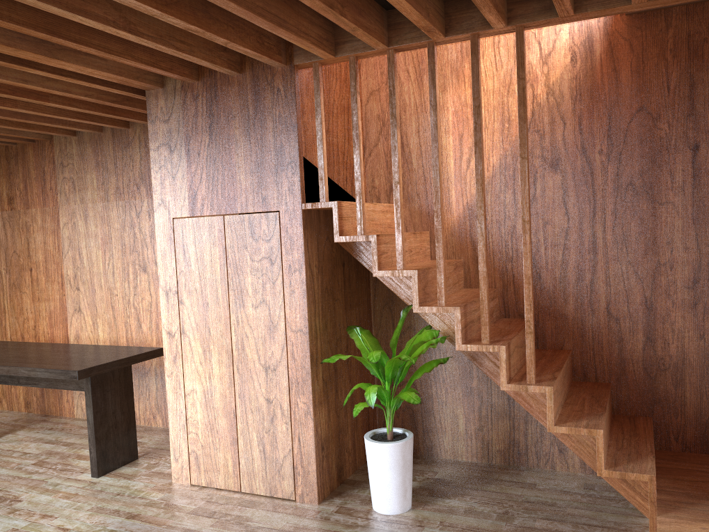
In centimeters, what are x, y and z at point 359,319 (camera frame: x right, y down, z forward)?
(3, 33, 380)

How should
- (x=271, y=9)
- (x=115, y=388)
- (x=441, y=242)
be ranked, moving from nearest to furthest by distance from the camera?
(x=271, y=9) < (x=441, y=242) < (x=115, y=388)

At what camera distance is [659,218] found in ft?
10.6

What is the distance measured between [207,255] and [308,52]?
4.00 ft

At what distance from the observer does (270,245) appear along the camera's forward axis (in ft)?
10.8

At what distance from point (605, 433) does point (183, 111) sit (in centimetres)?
273

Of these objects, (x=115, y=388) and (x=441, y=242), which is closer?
(x=441, y=242)

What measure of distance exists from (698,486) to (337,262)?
2.11 metres

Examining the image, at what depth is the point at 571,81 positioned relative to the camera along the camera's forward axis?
336 centimetres

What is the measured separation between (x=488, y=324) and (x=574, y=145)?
1223mm

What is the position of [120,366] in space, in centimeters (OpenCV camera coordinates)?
(-145, 62, 385)

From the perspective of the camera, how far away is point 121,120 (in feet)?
15.2

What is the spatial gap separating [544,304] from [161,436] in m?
2.91

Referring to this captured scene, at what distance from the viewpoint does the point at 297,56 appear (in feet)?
10.3

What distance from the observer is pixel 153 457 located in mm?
4122

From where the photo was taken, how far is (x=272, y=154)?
3233 millimetres

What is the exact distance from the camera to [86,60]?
9.94 ft

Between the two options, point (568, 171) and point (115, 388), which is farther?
point (115, 388)

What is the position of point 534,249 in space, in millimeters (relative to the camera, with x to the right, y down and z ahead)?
(1028, -94, 3509)

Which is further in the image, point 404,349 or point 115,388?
point 115,388

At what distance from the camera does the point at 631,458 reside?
2.76 m

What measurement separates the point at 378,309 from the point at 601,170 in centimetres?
155

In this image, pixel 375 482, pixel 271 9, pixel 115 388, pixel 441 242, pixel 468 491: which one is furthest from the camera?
pixel 115 388
